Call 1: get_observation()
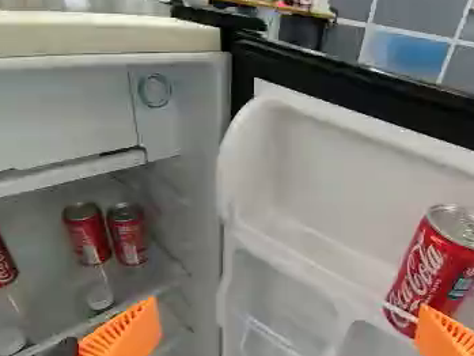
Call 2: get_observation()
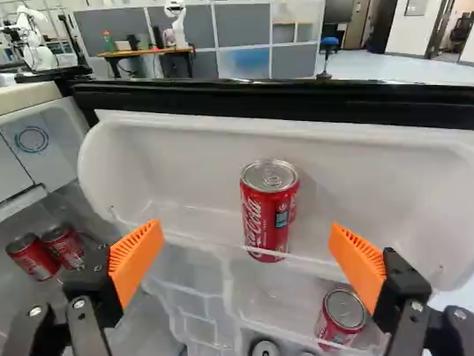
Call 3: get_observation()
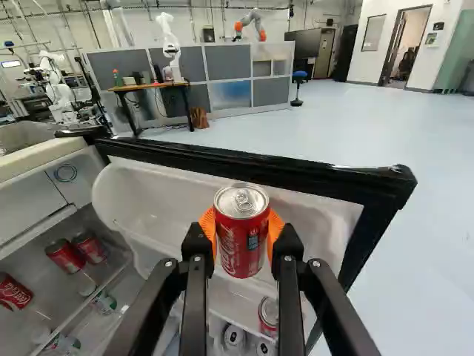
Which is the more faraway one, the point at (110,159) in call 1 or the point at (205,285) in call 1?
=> the point at (205,285) in call 1
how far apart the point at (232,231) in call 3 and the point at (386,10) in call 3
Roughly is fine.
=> roughly 924 cm
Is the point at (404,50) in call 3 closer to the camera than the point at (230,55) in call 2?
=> no
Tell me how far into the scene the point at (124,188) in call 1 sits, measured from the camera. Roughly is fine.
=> roughly 69 cm
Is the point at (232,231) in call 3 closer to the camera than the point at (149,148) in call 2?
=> yes
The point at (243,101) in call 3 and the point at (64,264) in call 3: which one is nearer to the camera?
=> the point at (64,264) in call 3
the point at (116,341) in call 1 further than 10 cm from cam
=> yes
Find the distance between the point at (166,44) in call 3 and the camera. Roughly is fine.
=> roughly 221 cm
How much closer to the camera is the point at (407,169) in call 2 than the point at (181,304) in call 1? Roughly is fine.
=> 49 cm
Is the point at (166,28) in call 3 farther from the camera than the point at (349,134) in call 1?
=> yes
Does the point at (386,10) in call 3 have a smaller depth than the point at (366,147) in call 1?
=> no
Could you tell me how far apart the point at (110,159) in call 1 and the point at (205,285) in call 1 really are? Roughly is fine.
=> roughly 26 cm
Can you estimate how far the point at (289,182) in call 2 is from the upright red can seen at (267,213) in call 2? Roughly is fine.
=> roughly 4 cm
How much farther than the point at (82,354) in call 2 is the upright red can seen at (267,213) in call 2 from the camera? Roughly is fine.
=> roughly 10 cm
